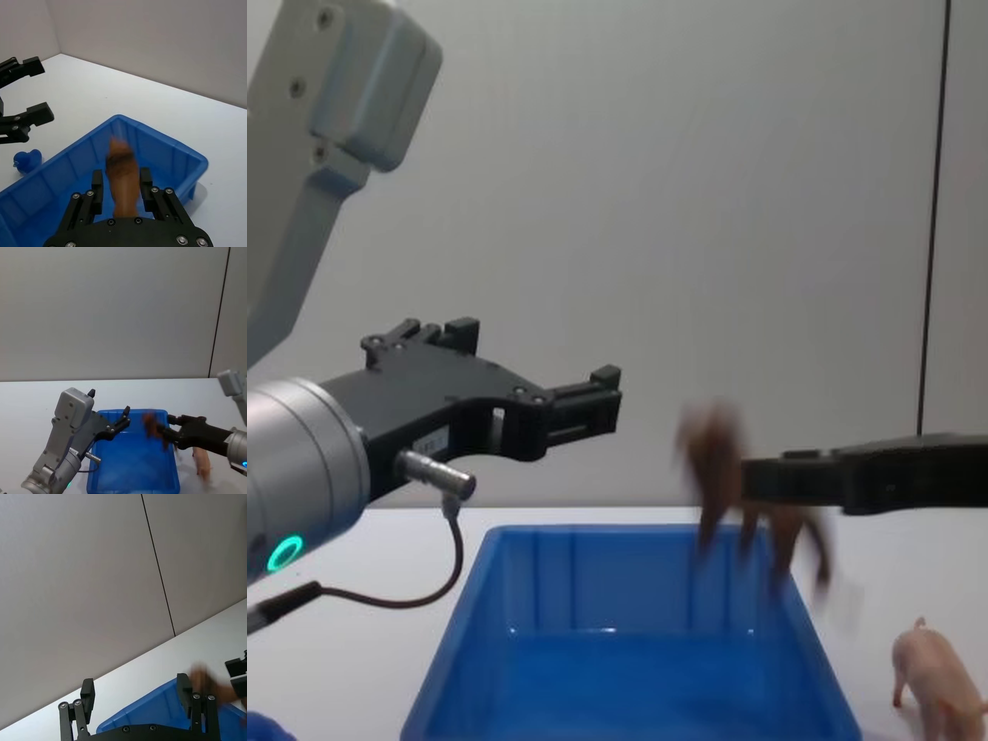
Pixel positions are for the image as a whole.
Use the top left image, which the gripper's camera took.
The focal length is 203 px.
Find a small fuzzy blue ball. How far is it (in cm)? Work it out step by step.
Pixel: (28, 161)
Endpoints: (16, 167), (39, 152)
Apparent size = √((39 − 16)² + (167 − 152)²) = 27 px
True size ≈ 4.9 cm
Distance from the camera = focal length × true size ÷ apparent size = 203 × 4.9 ÷ 27 = 36.8 cm
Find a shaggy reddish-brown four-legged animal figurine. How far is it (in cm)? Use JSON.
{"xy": [121, 170], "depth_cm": 16.8}
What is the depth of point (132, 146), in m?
0.372
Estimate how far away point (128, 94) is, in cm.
55.3
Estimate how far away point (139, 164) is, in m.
0.357
